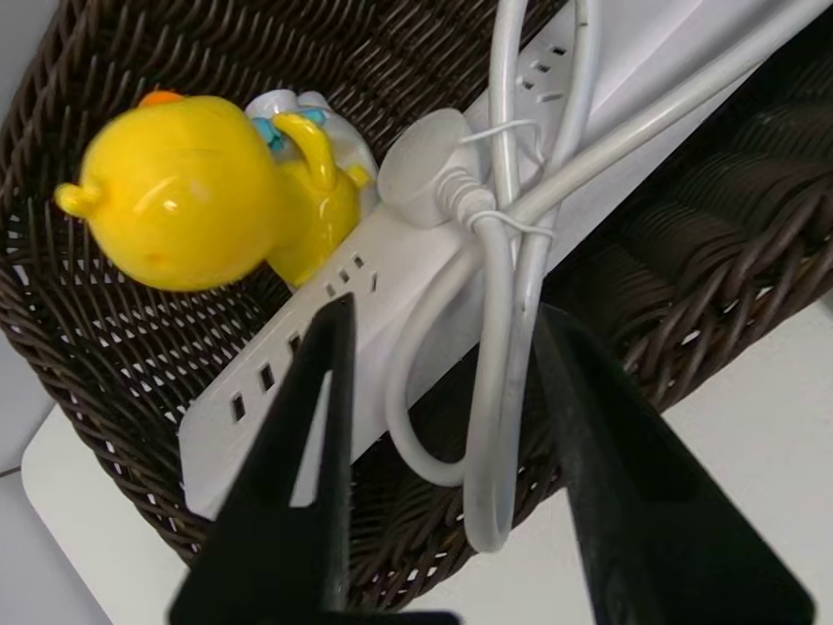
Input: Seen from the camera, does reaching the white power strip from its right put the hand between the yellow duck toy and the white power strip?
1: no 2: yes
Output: 1
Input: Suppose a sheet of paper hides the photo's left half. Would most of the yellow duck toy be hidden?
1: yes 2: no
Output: 1
